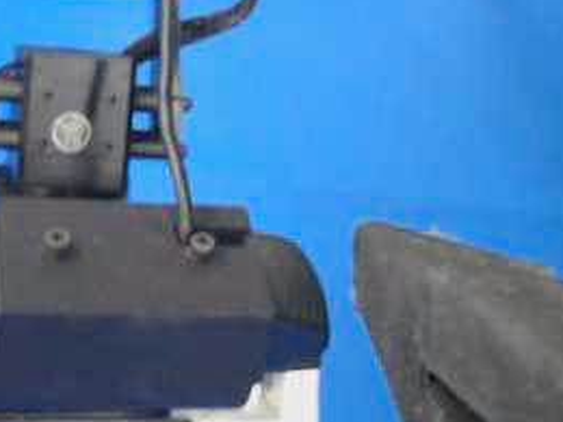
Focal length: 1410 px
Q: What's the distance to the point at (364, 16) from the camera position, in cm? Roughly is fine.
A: approximately 74 centimeters
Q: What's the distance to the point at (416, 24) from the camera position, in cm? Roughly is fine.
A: approximately 74 centimeters
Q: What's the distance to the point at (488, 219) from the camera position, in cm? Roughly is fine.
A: approximately 64 centimeters
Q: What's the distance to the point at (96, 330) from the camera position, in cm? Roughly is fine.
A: approximately 27 centimeters
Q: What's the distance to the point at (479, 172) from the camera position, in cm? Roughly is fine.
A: approximately 66 centimeters
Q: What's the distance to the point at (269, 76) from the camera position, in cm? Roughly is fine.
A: approximately 68 centimeters
